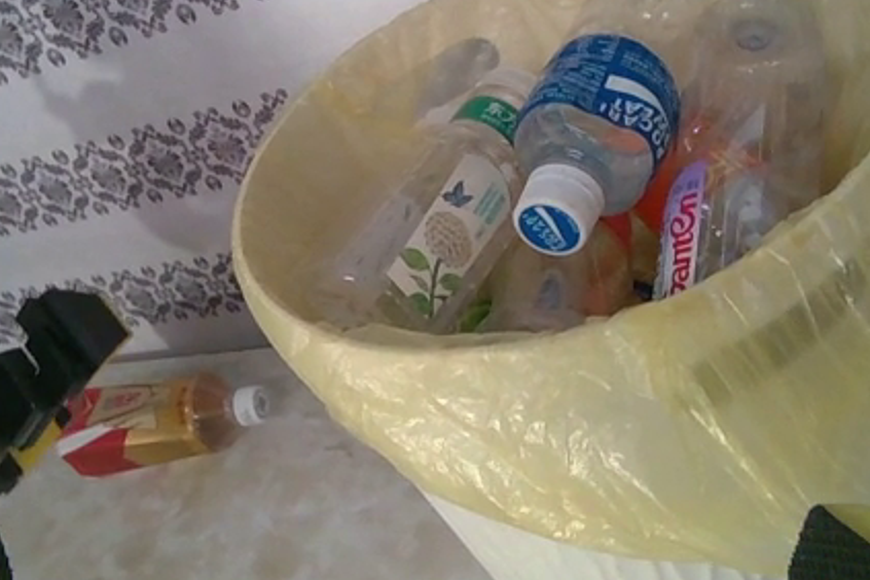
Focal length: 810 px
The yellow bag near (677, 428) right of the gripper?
Yes
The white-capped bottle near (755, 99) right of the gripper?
Yes
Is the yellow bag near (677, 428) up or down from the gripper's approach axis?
Down
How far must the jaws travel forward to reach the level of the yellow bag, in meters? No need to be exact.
0.10 m
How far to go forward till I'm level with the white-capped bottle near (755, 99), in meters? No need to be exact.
0.27 m
